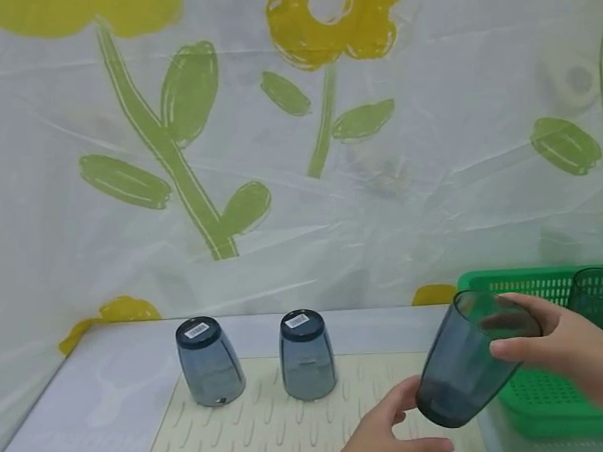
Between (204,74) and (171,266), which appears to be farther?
(171,266)

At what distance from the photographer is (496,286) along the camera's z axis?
0.672 meters

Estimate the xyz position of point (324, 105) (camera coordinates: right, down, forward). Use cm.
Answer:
(3.0, -17.3, 62.3)

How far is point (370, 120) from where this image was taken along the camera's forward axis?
62.7cm

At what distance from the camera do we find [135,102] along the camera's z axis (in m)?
0.625

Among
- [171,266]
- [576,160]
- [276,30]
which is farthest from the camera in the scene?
[171,266]

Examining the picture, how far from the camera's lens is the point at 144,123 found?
638 mm

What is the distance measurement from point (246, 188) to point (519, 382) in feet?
1.466

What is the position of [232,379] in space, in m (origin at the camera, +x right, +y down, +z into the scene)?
(-0.091, 0.223, 0.605)

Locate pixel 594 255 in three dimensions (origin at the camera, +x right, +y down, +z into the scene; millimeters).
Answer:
(454, 50, 696)

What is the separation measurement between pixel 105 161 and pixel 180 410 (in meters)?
0.382

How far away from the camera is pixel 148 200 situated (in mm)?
688

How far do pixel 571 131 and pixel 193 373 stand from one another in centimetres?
61.7

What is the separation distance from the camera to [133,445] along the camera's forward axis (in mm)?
574

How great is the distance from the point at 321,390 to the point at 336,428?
57mm

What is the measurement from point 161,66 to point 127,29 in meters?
0.054

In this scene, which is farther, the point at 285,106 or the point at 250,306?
the point at 250,306

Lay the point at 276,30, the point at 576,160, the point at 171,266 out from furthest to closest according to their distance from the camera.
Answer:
the point at 171,266, the point at 576,160, the point at 276,30

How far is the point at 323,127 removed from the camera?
0.636 meters

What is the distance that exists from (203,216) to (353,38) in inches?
13.22

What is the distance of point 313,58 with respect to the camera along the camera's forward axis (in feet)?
1.967

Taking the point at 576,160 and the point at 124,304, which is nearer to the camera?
the point at 576,160

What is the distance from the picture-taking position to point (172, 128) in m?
0.640
